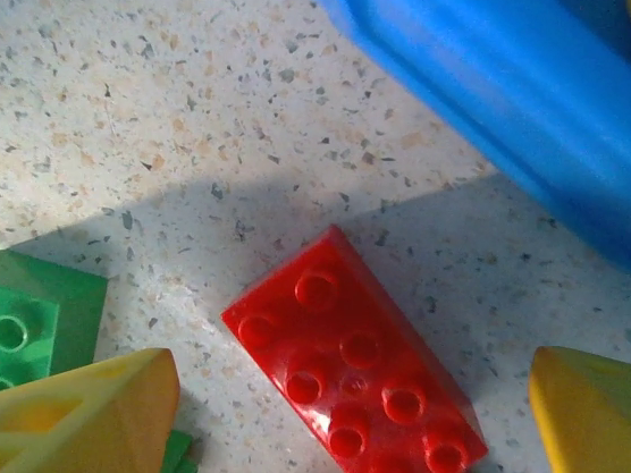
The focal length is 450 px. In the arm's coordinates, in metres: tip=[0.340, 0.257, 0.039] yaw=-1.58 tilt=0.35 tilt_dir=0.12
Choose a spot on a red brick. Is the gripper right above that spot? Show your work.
Red brick: pixel (355, 378)
Spot straight below the gripper: (353, 356)
Offset right in the picture ≈ 0.000 m
Offset up in the picture ≈ -0.005 m
Picture right, in the arm's axes = (cos(yaw), sin(yaw)) = (cos(-1.58), sin(-1.58)) = (-0.009, -1.000)
Picture up, in the arm's axes = (-sin(yaw), cos(yaw)) = (1.000, -0.009)
Move = offset right × picture right + offset up × picture up = 0.000 × (-0.009, -1.000) + (-0.005) × (1.000, -0.009) = (-0.005, 0.000) m
Goal = tip + move = (0.340, 0.257) + (-0.005, 0.000) = (0.335, 0.257) m
Distance to move = √((-0.005)² + 0.000²) = 0.005 m
Lined up (within 0.02 m)? 0.005 < 0.02, so yes
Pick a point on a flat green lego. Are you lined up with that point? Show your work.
Flat green lego: pixel (26, 320)
Spot straight below the gripper: (353, 356)
Offset right in the picture ≈ -0.076 m
Offset up in the picture ≈ 0.007 m
Picture right, in the arm's axes = (cos(yaw), sin(yaw)) = (cos(-1.58), sin(-1.58)) = (-0.009, -1.000)
Picture up, in the arm's axes = (-sin(yaw), cos(yaw)) = (1.000, -0.009)
Move = offset right × picture right + offset up × picture up = -0.076 × (-0.009, -1.000) + 0.007 × (1.000, -0.009) = (0.008, 0.076) m
Goal = tip + move = (0.340, 0.257) + (0.008, 0.076) = (0.348, 0.333) m
Distance to move = √(0.008² + 0.076²) = 0.076 m
Lined up (within 0.02 m)? 0.076 ≥ 0.02, so no
